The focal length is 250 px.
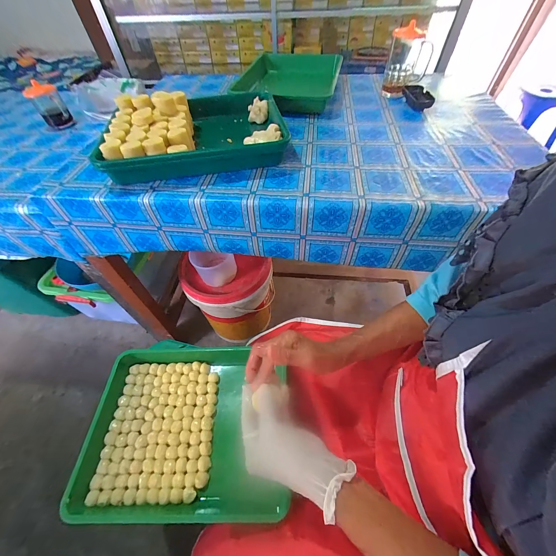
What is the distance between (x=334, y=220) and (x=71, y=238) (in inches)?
22.10

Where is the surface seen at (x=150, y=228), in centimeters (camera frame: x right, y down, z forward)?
(-25.6, -9.9, 50.8)

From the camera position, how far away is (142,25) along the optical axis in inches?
53.29

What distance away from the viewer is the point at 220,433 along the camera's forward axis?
1.569 ft

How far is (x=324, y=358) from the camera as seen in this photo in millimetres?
377

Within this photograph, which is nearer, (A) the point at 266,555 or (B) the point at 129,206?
(A) the point at 266,555

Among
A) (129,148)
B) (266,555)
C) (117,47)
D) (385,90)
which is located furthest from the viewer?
(117,47)

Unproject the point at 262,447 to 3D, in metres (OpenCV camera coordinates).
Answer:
(-0.018, 0.196, 0.293)

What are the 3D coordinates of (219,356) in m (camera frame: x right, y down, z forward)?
(-0.125, 0.169, 0.546)

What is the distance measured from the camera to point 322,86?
848 mm

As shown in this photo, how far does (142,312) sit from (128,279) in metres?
0.18

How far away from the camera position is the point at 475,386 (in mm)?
210

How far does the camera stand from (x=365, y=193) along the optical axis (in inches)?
17.34

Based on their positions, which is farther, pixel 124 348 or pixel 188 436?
pixel 124 348

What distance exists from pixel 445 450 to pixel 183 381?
1.506 ft

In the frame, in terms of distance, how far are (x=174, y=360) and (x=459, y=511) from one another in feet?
1.68

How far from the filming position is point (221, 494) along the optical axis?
1.386ft

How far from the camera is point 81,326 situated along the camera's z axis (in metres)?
1.16

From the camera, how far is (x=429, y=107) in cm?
61.9

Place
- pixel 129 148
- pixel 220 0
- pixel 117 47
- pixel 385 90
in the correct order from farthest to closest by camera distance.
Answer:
1. pixel 220 0
2. pixel 117 47
3. pixel 385 90
4. pixel 129 148

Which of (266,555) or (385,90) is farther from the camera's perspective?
(385,90)

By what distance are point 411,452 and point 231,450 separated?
311 mm

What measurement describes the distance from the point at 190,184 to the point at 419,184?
0.42 metres
